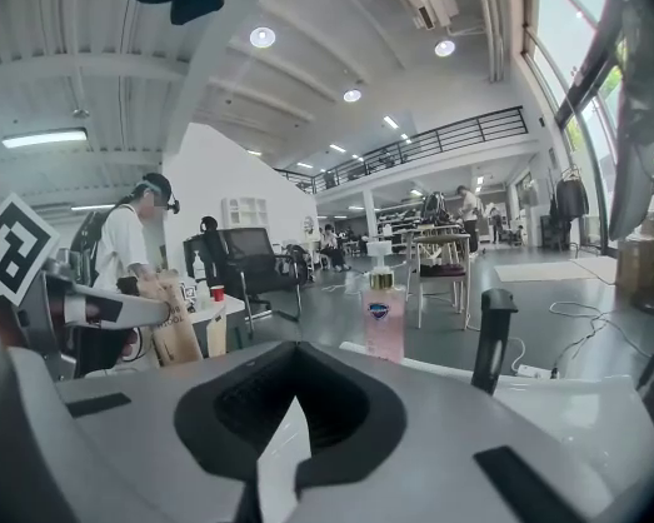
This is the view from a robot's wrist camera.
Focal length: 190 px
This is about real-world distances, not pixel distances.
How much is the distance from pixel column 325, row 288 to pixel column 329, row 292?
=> 0.23 metres.
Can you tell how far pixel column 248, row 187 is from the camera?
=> 3.69 metres.
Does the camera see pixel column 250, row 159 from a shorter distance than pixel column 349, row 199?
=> Yes.
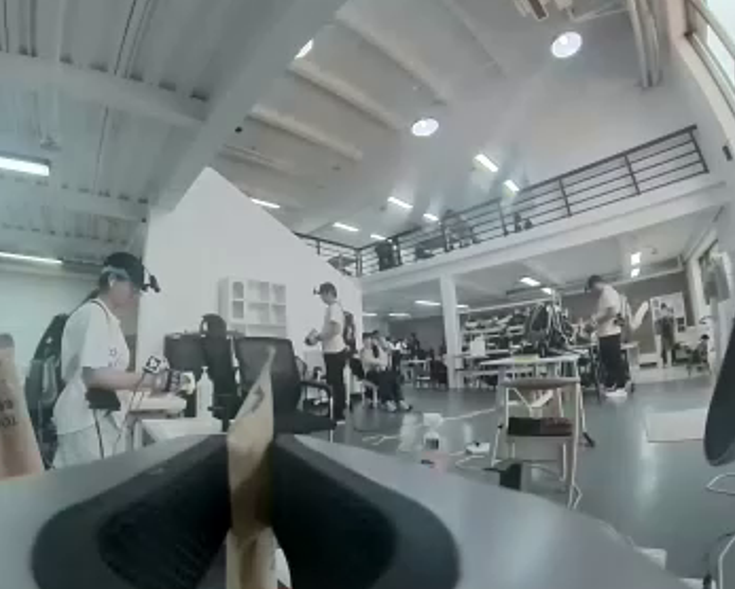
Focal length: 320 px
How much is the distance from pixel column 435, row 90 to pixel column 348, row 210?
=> 3.72 metres.
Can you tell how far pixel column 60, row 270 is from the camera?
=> 3.55 metres.
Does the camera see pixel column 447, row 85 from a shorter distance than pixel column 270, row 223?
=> No.
